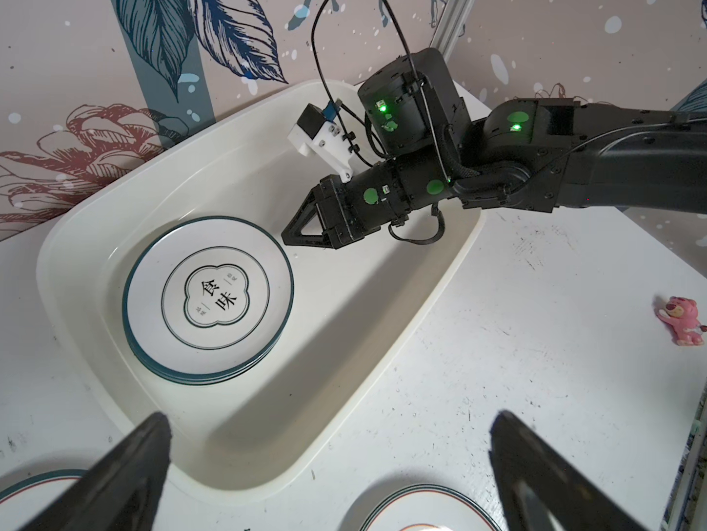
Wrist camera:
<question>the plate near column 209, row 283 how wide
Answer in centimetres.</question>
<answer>17.9 centimetres</answer>
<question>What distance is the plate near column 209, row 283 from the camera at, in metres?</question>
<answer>0.386 metres</answer>
